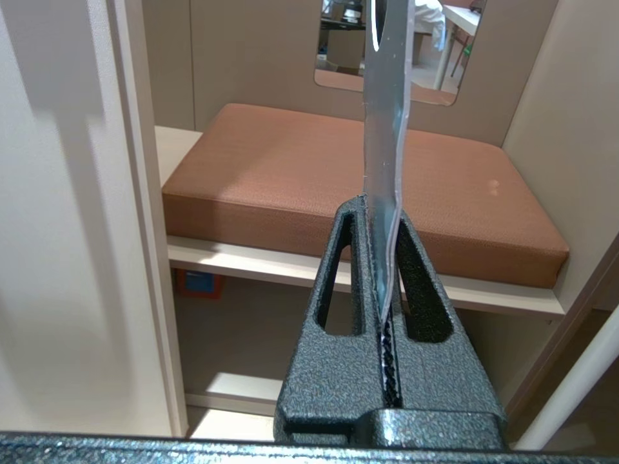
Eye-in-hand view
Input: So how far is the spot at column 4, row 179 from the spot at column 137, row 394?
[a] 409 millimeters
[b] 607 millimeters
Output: [a] 409 millimeters
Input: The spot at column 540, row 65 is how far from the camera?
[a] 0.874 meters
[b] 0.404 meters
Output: [a] 0.874 meters
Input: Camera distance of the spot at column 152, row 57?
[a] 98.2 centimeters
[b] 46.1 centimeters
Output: [a] 98.2 centimeters
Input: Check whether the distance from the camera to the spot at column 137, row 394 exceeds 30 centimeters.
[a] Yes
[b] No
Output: [a] Yes
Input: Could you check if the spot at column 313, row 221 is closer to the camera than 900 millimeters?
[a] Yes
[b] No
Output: [a] Yes
